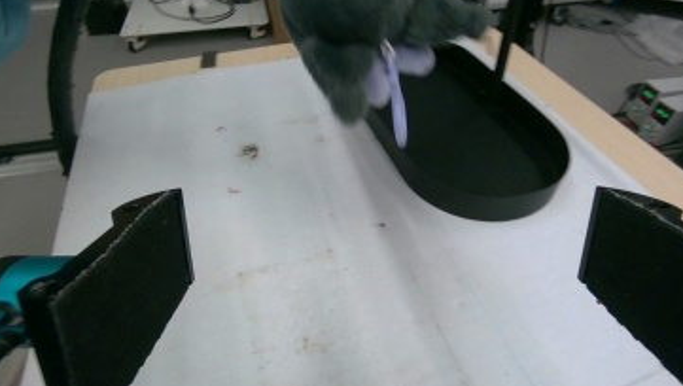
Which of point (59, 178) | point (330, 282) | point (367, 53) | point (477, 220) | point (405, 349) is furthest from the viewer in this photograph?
point (59, 178)

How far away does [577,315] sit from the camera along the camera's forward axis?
0.937 ft

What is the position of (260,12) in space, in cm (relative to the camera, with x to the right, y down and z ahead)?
(-42.0, -93.4, 210.5)

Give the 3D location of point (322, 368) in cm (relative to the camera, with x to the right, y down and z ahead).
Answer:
(-1.2, 11.0, 26.0)

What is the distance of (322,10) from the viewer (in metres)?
0.171

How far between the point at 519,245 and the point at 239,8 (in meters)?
2.203

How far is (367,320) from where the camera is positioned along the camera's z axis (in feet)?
0.927

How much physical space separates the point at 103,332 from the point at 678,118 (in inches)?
68.41

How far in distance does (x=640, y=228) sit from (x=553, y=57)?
2177 millimetres

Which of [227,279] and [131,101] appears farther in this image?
[131,101]

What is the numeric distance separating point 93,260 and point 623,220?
8.9 cm

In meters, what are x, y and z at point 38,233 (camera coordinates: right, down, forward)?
(-0.892, 0.120, 1.203)

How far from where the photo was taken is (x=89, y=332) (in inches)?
2.30

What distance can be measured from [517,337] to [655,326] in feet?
0.743

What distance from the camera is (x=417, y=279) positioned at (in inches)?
12.04

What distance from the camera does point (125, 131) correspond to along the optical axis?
435 millimetres

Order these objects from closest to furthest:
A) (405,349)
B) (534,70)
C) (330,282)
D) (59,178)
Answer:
(405,349) < (330,282) < (534,70) < (59,178)

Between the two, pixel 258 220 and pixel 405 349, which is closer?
pixel 405 349

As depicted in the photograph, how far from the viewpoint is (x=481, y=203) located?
0.329 meters

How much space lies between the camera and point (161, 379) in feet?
0.837

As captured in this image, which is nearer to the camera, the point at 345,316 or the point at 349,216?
the point at 345,316

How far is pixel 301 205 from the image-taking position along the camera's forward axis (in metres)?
0.359

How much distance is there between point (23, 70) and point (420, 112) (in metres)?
2.142
